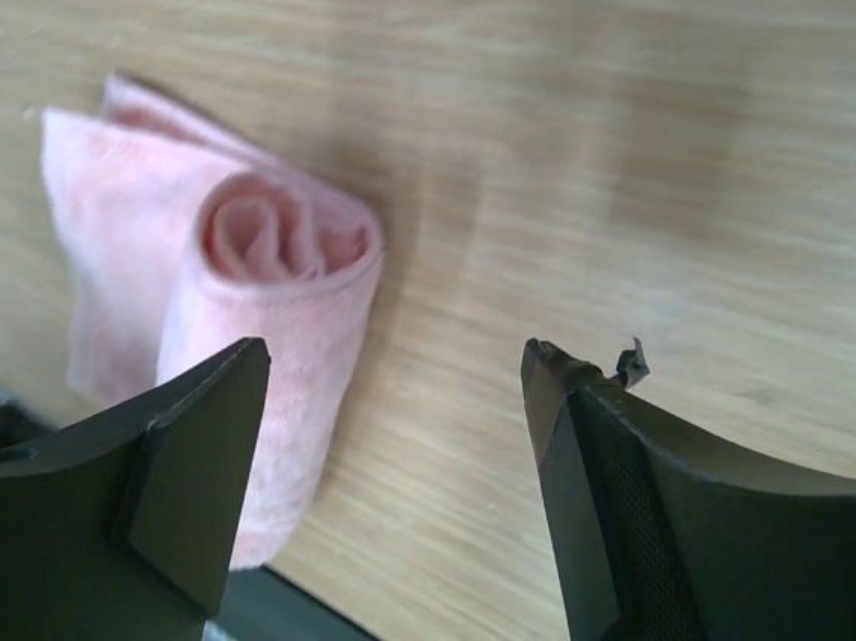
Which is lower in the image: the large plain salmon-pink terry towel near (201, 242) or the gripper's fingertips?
In the image, the gripper's fingertips appear lower than the large plain salmon-pink terry towel near (201, 242).
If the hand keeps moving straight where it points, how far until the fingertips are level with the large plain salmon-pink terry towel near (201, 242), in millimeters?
61 mm or so.
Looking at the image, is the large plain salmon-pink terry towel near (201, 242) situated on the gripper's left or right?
Should be left.
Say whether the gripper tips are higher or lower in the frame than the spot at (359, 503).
The gripper tips are higher in the frame.
